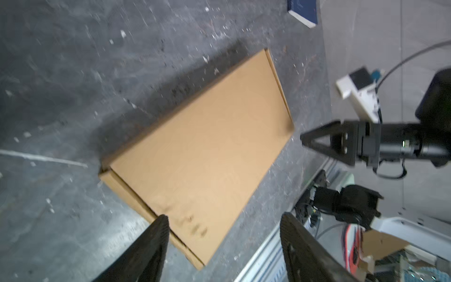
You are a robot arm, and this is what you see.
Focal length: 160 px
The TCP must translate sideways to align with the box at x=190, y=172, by 39 mm left.
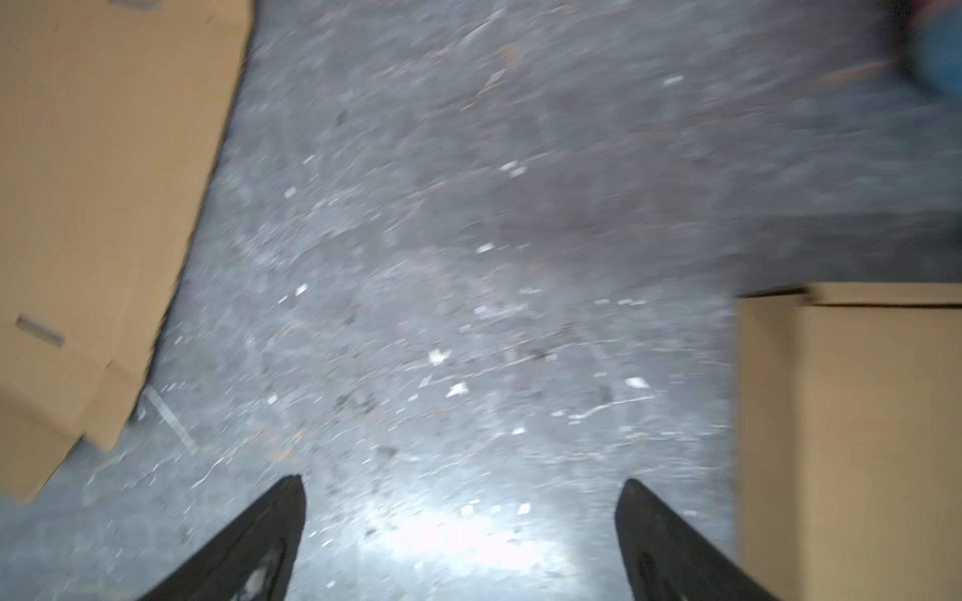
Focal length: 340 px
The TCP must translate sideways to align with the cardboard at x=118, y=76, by 284 mm left.
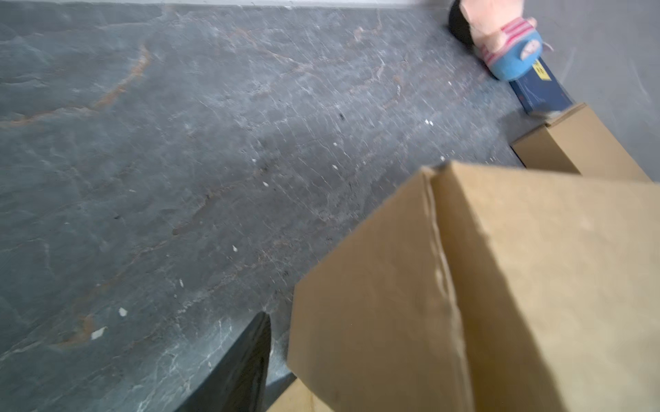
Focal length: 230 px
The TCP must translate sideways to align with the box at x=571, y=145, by 341 mm right.
